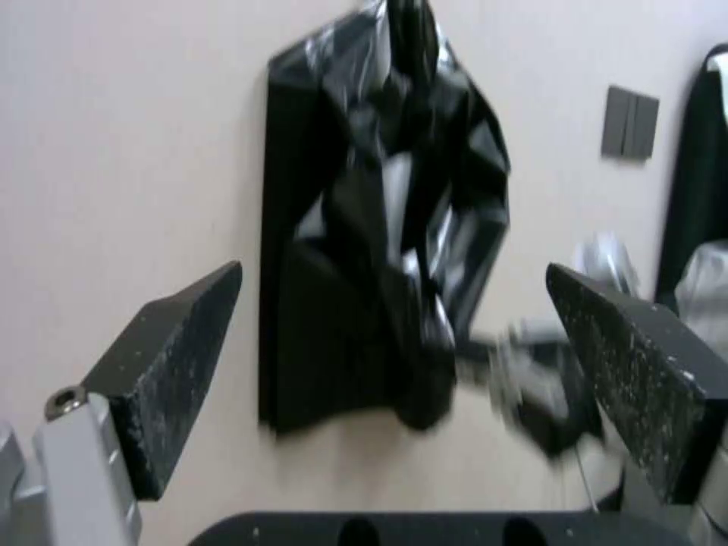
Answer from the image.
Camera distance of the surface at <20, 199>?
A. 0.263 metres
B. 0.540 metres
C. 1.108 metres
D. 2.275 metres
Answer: A. 0.263 metres
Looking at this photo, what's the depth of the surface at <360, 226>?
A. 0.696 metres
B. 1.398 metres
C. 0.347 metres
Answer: C. 0.347 metres
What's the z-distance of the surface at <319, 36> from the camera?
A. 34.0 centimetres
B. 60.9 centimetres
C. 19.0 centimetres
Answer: A. 34.0 centimetres
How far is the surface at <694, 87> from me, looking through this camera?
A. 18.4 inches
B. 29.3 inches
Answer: B. 29.3 inches
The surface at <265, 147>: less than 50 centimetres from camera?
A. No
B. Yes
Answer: B. Yes
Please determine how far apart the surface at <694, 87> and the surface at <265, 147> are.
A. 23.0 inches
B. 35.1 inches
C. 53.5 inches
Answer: B. 35.1 inches
